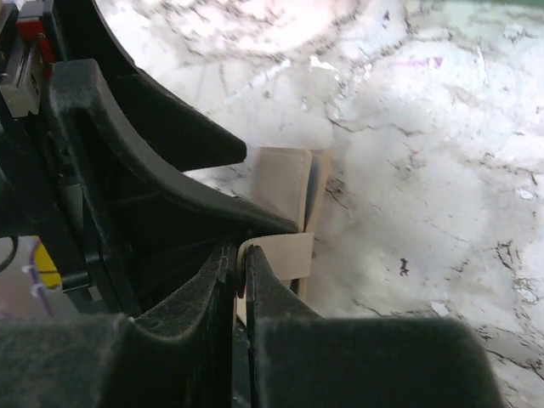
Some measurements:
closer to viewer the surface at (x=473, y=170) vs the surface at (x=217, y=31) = the surface at (x=473, y=170)
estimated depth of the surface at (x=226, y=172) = 0.27 m
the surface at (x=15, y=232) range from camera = 0.13 m
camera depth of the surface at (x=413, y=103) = 0.20 m
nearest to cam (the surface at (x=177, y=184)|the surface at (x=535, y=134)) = the surface at (x=177, y=184)
